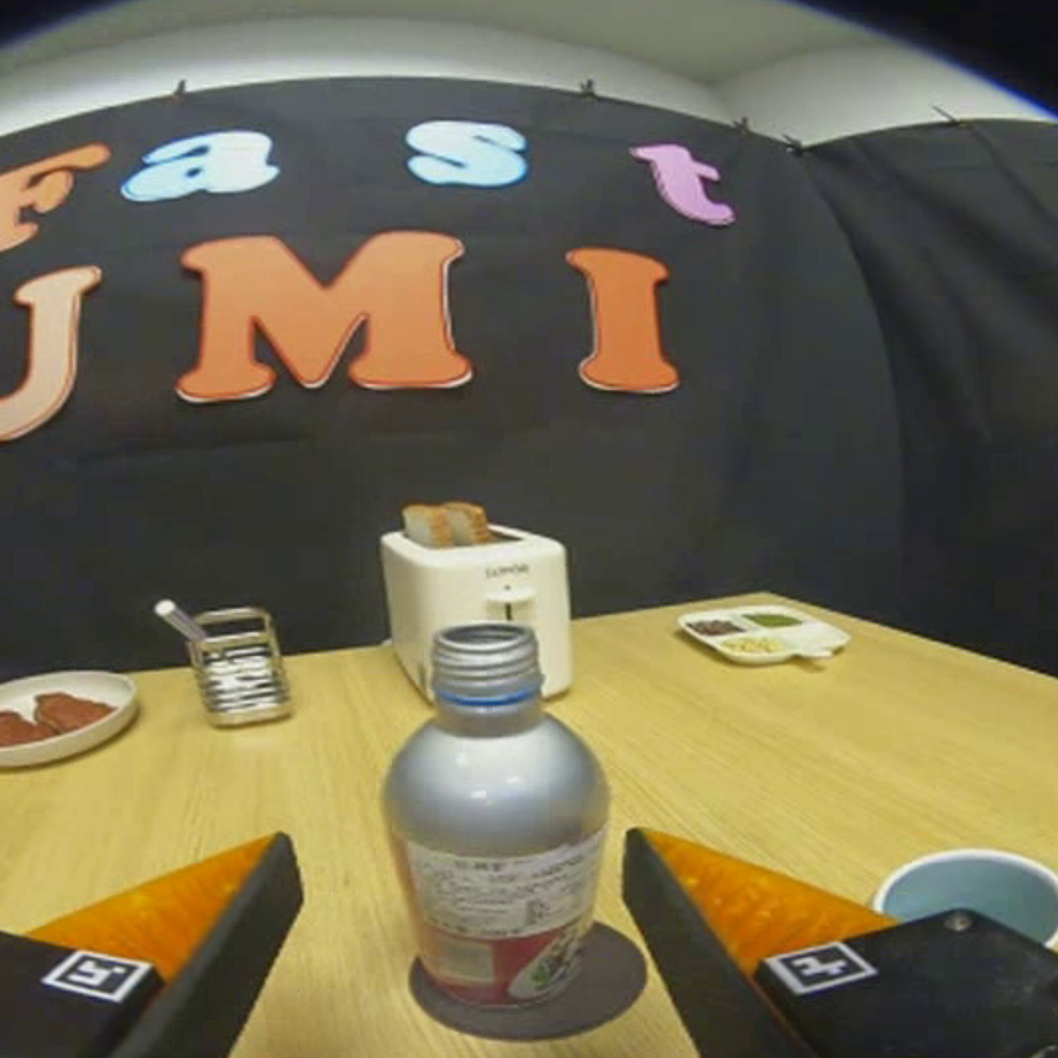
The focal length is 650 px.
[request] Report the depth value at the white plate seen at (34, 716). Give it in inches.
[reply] Maybe 18.6 in.
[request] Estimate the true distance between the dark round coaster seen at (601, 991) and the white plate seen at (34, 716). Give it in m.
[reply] About 0.497 m.
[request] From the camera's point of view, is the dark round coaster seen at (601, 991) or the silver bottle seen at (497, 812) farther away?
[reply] The more distant is the dark round coaster.
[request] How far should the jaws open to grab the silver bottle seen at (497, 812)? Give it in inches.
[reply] 2.3 in, roughly.
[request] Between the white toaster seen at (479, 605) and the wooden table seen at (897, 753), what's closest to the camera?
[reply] It's the wooden table.
